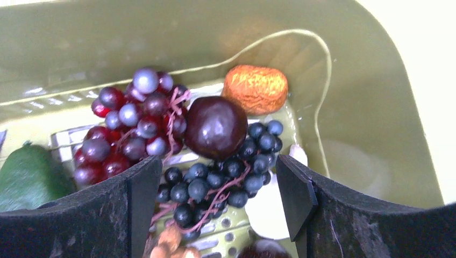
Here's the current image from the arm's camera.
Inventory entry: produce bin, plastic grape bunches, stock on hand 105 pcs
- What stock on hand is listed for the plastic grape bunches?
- The entry lists 105 pcs on hand.
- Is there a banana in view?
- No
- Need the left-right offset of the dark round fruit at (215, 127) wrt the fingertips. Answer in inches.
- 0.2 in left
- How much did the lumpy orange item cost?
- Can't tell from the photo
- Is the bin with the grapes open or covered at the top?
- Open at the top
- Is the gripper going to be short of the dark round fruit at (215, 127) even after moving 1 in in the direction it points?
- yes
